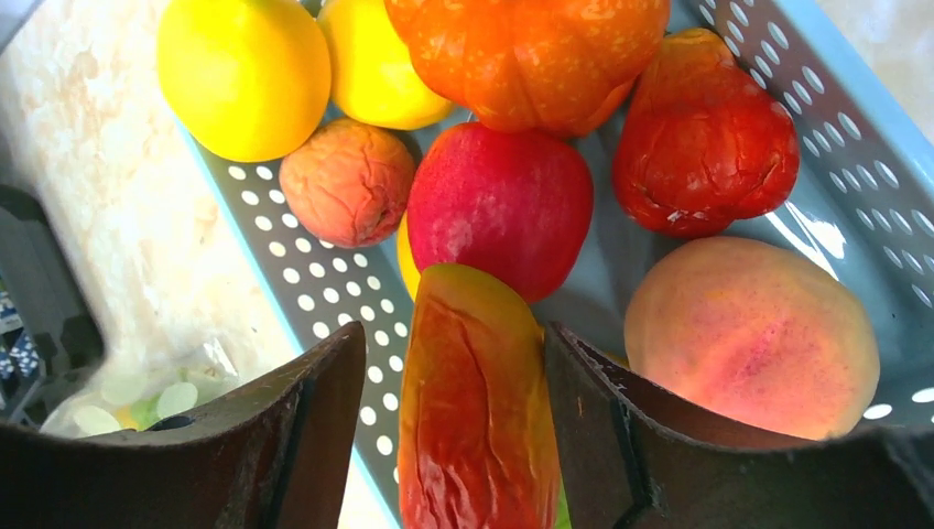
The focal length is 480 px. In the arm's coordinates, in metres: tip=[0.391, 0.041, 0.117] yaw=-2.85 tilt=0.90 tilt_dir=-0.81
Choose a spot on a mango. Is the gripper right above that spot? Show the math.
Mango: at (750, 336)
Where the gripper would land: (454, 333)
Offset right in the picture ≈ 0.081 m
Offset up in the picture ≈ 0.003 m
Picture right, in the arm's axes = (cos(yaw), sin(yaw)) = (cos(-2.85), sin(-2.85)) = (-0.958, -0.287)
Picture up, in the arm's axes = (-sin(yaw), cos(yaw)) = (0.287, -0.958)
Move = offset right × picture right + offset up × picture up = 0.081 × (-0.958, -0.287) + 0.003 × (0.287, -0.958) = (-0.077, -0.026) m
Goal = tip + move = (0.391, 0.041) + (-0.077, -0.026) = (0.314, 0.015) m
Length of the move = √((-0.077)² + (-0.026)²) = 0.081 m
Lined up (within 0.02 m)? 0.081 ≥ 0.02, so no
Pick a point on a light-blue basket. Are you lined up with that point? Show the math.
Light-blue basket: at (854, 219)
Where the gripper would land: (454, 333)
Offset right in the picture ≈ 0.114 m
Offset up in the picture ≈ 0.038 m
Picture right, in the arm's axes = (cos(yaw), sin(yaw)) = (cos(-2.85), sin(-2.85)) = (-0.958, -0.287)
Picture up, in the arm's axes = (-sin(yaw), cos(yaw)) = (0.287, -0.958)
Move = offset right × picture right + offset up × picture up = 0.114 × (-0.958, -0.287) + 0.038 × (0.287, -0.958) = (-0.098, -0.069) m
Goal = tip + move = (0.391, 0.041) + (-0.098, -0.069) = (0.293, -0.028) m
Length of the move = √((-0.098)² + (-0.069)²) = 0.120 m
Lined up (within 0.02 m)? 0.120 ≥ 0.02, so no
